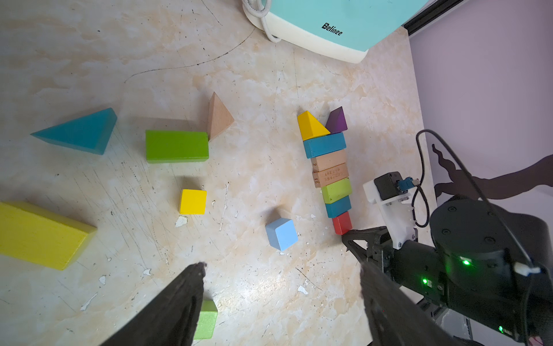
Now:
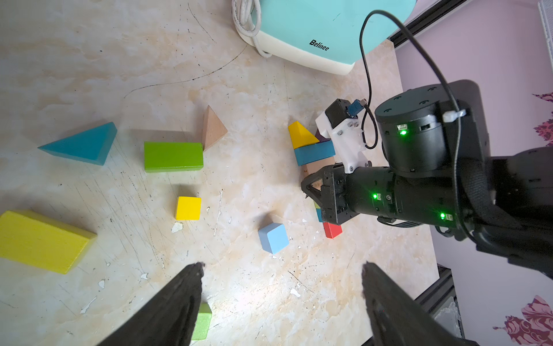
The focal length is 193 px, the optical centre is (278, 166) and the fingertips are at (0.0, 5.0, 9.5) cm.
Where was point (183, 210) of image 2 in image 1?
[187, 203]
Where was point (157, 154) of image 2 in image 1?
[160, 144]
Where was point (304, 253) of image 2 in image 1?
[312, 249]
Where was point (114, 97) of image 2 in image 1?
[114, 81]
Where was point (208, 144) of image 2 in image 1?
[214, 134]
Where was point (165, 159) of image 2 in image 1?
[168, 149]
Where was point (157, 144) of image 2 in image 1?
[160, 132]
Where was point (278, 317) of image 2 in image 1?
[285, 314]
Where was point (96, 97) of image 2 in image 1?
[94, 81]
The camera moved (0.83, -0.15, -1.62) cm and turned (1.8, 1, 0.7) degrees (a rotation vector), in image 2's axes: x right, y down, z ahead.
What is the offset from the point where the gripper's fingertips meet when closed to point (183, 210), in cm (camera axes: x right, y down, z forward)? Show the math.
Same point in image 1: (187, 203)
Lens distortion: small
With the camera's turn undone = (187, 203) rotated by (-1.8, -1, -0.7) degrees = (183, 211)
Parallax in y = 211 − 210 = 1 px, too small to triangulate
Depth ≈ 22.1 cm
Right of the camera ≈ -10.9 cm
Down from the camera ≈ 4.8 cm
Offset = (right, down, depth) − fingertips = (-10.9, 4.8, 22.1) − (0.0, 5.0, 9.5) = (-10.9, -0.2, 12.6) cm
Is that point where the fingertips would close? no
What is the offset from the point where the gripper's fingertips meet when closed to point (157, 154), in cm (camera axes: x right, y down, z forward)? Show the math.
Same point in image 1: (160, 144)
Lens distortion: small
With the camera's turn undone = (160, 144) rotated by (-1.8, -1, -0.7) degrees = (155, 151)
Parallax in y = 151 − 154 = -3 px, too small to triangulate
Depth ≈ 21.2 cm
Right of the camera ≈ -13.3 cm
Down from the camera ≈ -1.1 cm
Offset = (right, down, depth) − fingertips = (-13.3, -1.1, 21.2) − (0.0, 5.0, 9.5) = (-13.3, -6.1, 11.7) cm
Is that point where the fingertips would close? no
